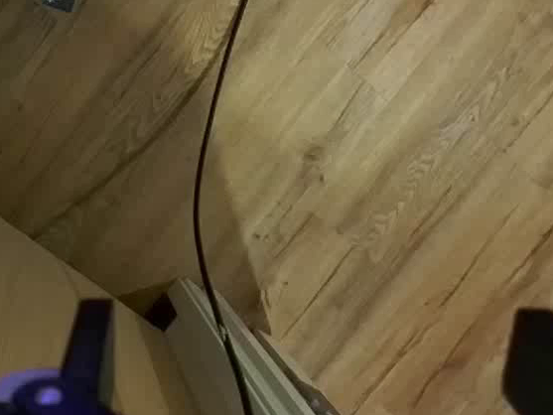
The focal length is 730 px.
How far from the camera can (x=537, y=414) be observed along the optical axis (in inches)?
6.08

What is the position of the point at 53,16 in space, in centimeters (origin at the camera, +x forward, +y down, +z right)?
(118.5, -31.6, -36.9)

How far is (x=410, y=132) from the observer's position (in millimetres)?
1377

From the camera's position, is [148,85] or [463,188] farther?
[463,188]

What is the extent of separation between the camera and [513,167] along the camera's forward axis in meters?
1.442

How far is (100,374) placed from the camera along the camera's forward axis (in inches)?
4.76

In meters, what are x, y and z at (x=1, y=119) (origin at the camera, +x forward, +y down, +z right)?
(1.193, -0.149, -0.464)

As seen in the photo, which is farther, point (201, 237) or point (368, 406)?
point (368, 406)

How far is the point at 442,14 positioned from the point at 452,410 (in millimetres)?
787

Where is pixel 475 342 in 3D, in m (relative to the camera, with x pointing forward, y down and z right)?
(1.515, 0.273, 0.394)

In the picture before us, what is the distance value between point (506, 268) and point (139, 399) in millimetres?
872

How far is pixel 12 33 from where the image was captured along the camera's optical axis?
1172 mm

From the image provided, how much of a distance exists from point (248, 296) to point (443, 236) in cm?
38.9

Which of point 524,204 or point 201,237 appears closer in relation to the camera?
point 201,237

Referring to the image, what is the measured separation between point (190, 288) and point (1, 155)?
400 millimetres

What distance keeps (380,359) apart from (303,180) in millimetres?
407

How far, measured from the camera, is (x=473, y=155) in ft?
4.648

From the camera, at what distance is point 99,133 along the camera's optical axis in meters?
1.242

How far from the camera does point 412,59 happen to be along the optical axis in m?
1.350

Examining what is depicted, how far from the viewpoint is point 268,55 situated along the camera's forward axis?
128.4 cm

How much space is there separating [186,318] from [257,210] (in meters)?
0.254
